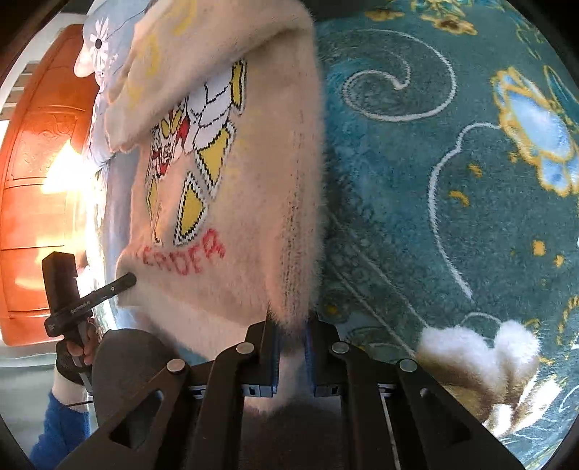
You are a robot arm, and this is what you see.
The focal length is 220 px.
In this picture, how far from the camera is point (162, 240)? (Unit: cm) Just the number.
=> 20.8
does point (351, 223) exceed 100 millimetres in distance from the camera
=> Yes.
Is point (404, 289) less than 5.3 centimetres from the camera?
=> No.
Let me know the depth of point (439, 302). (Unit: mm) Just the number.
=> 107
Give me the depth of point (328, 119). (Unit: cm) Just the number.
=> 12.6
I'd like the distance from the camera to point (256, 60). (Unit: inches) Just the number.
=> 5.1
